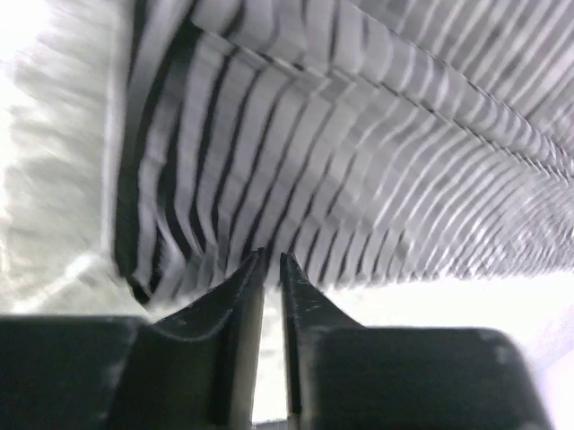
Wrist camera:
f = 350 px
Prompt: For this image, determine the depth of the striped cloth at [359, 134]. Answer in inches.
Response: Around 5.8 in.

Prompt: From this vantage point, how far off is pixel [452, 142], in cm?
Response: It's about 17.1 cm away.

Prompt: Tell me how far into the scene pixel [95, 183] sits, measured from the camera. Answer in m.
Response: Its depth is about 0.117 m.

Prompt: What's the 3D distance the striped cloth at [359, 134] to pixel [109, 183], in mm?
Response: I'd say 98 mm.

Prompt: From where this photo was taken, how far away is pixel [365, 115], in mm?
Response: Pixel [365, 115] sits about 143 mm away.

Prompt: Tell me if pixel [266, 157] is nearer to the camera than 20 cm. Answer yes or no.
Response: Yes.

